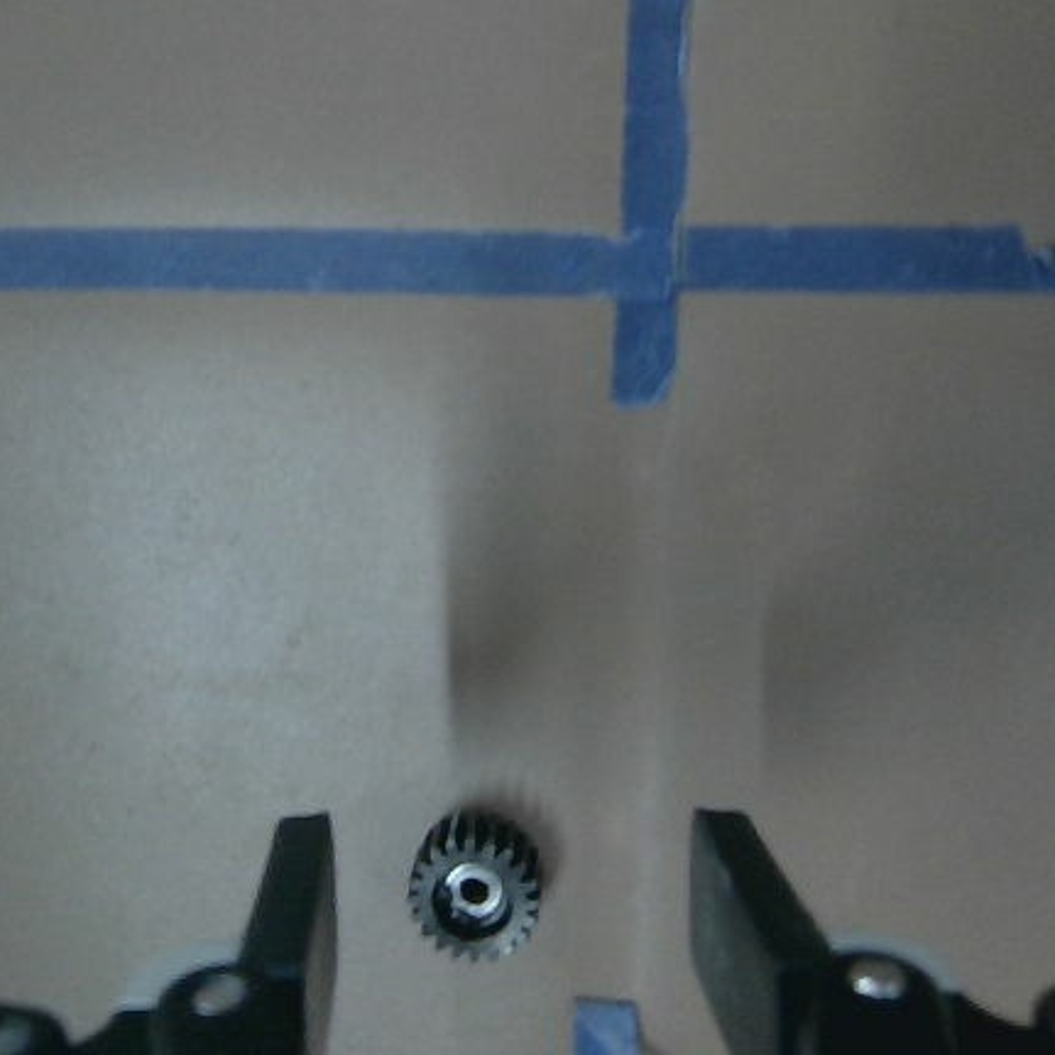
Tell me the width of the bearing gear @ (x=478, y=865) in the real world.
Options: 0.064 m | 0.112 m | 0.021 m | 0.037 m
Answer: 0.021 m
